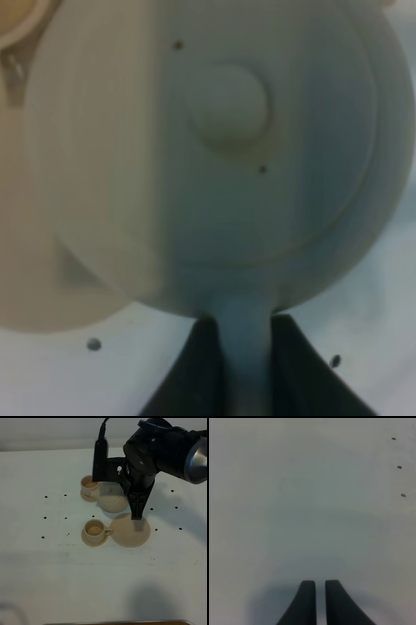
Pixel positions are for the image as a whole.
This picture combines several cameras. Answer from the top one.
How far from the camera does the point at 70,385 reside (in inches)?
10.13

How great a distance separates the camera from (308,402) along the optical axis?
0.267 feet

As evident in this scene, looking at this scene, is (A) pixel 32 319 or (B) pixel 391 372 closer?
(A) pixel 32 319

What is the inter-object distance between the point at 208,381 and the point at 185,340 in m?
0.194

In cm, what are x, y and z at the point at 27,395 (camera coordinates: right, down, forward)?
(-8.5, 8.8, 25.0)

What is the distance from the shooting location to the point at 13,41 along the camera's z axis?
0.565ft

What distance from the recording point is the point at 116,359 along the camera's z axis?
10.43 inches

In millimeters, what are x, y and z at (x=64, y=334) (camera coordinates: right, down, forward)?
(-68, 60, 250)

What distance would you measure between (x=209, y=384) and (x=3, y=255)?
0.521 feet

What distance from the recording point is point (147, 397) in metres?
0.277

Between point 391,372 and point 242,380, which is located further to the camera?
point 391,372

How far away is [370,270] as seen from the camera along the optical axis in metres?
0.321

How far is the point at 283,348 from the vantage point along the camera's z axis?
0.098 m

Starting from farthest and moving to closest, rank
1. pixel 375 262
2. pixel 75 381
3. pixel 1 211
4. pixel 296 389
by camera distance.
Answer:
pixel 375 262, pixel 75 381, pixel 1 211, pixel 296 389

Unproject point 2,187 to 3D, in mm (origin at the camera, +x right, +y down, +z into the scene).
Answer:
(-83, -8, 214)

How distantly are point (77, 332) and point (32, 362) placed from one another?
0.024 metres

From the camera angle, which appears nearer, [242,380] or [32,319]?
[242,380]

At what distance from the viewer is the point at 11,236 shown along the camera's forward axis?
0.221 metres

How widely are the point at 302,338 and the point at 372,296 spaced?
0.800ft

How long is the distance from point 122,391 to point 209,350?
189 millimetres

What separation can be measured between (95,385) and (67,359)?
0.022m

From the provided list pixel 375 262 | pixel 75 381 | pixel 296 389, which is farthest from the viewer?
pixel 375 262

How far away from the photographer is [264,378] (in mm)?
102
